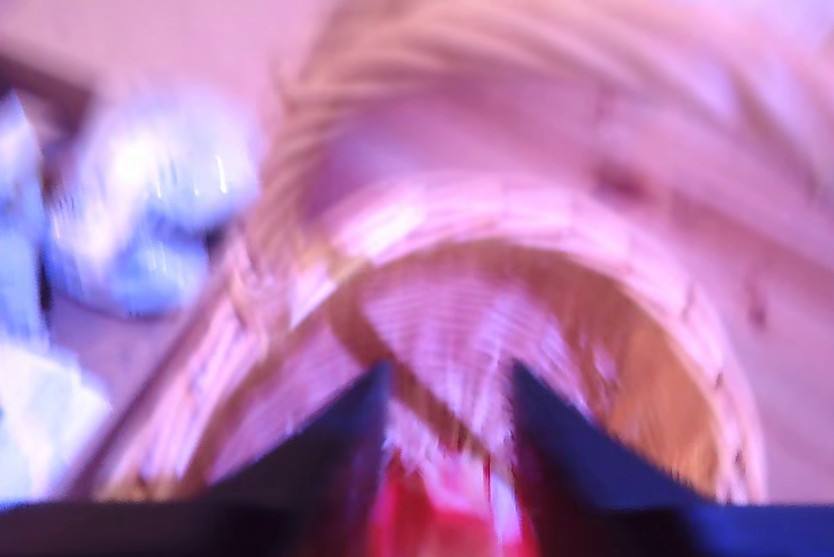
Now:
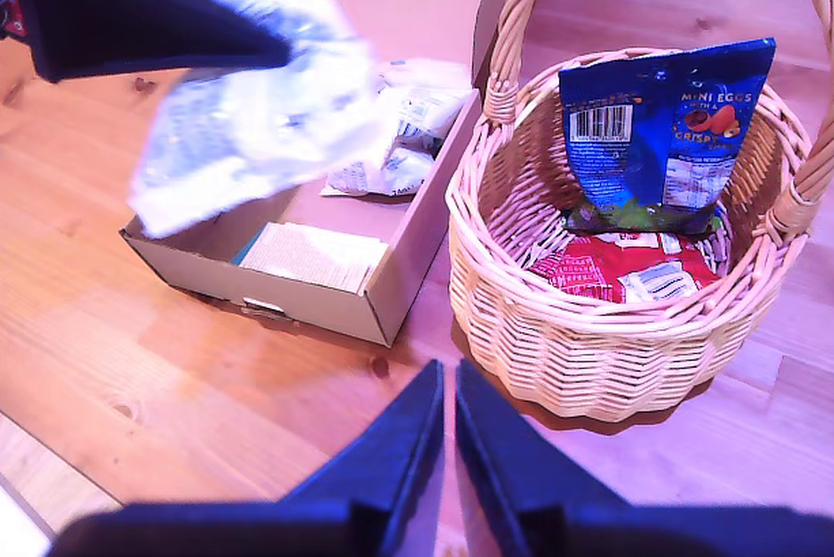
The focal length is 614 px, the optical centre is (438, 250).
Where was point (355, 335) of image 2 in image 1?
out of view
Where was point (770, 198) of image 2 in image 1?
hidden
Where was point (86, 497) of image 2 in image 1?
out of view
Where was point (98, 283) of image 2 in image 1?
out of view
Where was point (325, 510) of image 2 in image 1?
on the gripper
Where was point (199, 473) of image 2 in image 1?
out of view
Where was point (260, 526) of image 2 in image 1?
on the gripper
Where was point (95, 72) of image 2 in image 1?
out of view
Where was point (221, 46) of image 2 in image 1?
out of view
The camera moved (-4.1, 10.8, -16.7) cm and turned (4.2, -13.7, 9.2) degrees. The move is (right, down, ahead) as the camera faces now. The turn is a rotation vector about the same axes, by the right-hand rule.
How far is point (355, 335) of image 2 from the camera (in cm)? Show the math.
Same point in image 1: out of view, so can't triangulate
Depth by eye: about 42.6 cm
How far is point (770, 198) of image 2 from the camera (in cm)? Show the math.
Same point in image 1: hidden, so can't triangulate
Depth by eye: about 34.2 cm
